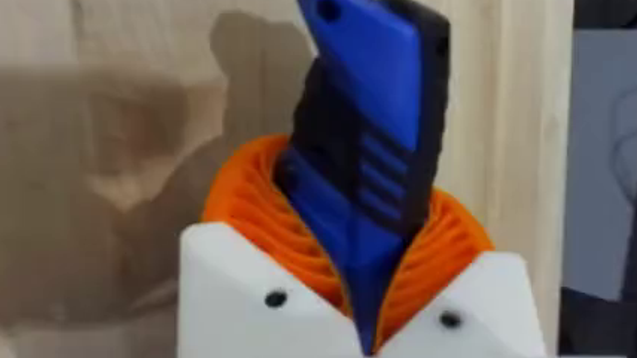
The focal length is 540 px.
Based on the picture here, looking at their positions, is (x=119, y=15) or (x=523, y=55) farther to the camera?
(x=523, y=55)

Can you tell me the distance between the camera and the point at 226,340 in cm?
11.9

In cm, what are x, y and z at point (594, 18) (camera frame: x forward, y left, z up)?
(205.3, -110.1, 64.2)

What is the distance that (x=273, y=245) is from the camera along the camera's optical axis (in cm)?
15.6

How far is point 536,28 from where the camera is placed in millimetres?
331

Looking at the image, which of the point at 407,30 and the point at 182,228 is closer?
the point at 407,30

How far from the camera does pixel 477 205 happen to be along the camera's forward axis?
0.32 m

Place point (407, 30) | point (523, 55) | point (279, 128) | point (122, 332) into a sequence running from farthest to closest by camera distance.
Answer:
point (523, 55), point (279, 128), point (122, 332), point (407, 30)

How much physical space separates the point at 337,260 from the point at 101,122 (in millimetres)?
89

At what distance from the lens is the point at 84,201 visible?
0.611 feet

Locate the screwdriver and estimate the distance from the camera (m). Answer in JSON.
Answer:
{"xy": [372, 88], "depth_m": 0.131}

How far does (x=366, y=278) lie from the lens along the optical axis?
0.18 metres

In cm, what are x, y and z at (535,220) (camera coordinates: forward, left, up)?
(37.0, -15.2, -2.9)

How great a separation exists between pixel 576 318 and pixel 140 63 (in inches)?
97.92

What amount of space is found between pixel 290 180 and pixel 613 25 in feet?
7.95

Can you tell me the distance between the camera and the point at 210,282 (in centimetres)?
13.4

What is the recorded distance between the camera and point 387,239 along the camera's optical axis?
16.4cm

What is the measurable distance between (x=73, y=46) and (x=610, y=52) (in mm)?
1256
